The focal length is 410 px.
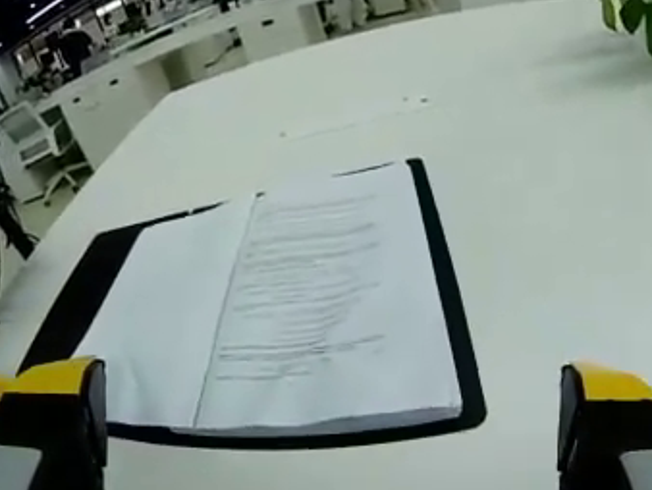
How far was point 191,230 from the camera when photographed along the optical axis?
483mm

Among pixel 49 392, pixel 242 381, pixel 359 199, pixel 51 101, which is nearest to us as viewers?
pixel 49 392

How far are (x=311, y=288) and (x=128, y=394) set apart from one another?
190 mm

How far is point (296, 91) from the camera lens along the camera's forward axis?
0.79 meters

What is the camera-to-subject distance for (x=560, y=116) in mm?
445

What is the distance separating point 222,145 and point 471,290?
1.694 ft

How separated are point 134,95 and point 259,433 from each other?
8.786 ft

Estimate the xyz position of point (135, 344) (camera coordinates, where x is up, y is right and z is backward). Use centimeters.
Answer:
(-10.1, -18.3, -35.9)

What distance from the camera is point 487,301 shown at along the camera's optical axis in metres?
0.29

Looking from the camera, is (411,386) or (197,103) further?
(197,103)

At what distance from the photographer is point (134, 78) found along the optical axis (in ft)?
7.57

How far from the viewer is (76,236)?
59.3cm

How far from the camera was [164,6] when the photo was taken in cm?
488.6

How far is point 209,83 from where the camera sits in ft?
3.52

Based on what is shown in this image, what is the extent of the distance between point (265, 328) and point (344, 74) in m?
0.63

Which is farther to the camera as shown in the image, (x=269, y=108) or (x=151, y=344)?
(x=269, y=108)

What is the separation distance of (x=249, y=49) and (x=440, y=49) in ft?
6.03

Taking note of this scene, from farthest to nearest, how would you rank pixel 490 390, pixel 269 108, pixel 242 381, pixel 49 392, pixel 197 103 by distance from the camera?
pixel 197 103, pixel 269 108, pixel 242 381, pixel 490 390, pixel 49 392

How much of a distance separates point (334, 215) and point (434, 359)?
0.655 feet

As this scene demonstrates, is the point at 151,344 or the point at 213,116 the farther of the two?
the point at 213,116

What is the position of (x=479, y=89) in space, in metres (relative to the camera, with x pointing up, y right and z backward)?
(0.233, 0.237, -0.561)

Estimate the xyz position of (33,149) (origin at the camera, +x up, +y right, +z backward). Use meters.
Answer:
(0.689, -2.350, -2.592)

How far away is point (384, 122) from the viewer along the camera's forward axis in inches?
22.06
